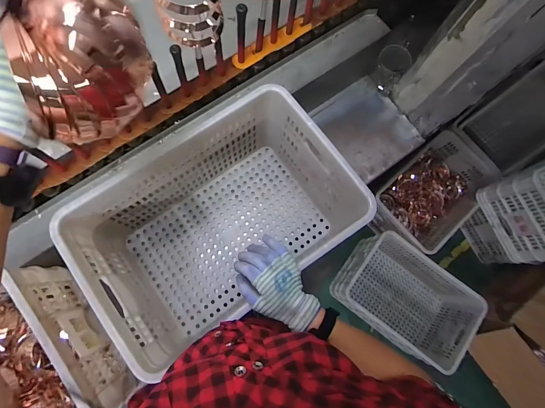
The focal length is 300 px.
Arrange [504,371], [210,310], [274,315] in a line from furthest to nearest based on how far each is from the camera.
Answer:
[504,371] > [210,310] > [274,315]

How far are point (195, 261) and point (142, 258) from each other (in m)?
0.139

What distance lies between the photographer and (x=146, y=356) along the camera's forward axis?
0.531 metres

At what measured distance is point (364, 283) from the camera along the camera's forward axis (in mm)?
1507

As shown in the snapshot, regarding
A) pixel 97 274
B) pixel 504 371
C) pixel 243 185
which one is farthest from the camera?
pixel 504 371

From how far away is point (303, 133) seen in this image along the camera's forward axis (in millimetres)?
657

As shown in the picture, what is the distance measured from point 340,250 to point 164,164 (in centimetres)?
112.4

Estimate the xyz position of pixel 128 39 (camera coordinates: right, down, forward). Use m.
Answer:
(-0.152, -0.173, 0.316)

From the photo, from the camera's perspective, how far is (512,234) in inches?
50.67

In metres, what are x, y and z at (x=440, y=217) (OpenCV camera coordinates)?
(0.830, 0.069, 1.480)

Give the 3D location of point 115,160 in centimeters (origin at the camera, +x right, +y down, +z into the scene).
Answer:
(-36.2, -10.1, 69.1)

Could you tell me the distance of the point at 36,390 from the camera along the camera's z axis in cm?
61.0

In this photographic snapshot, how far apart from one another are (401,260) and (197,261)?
107.6cm

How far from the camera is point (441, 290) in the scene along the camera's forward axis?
1.443 meters

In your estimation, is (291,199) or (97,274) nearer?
(97,274)

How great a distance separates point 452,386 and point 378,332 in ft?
1.506

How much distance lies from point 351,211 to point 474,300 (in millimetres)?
998

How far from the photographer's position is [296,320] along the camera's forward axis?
49.5 centimetres

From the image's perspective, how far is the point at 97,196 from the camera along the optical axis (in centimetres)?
56.2

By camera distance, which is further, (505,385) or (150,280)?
(505,385)

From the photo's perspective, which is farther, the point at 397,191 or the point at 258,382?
the point at 397,191

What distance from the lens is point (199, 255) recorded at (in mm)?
817

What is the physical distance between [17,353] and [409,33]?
4.446 ft
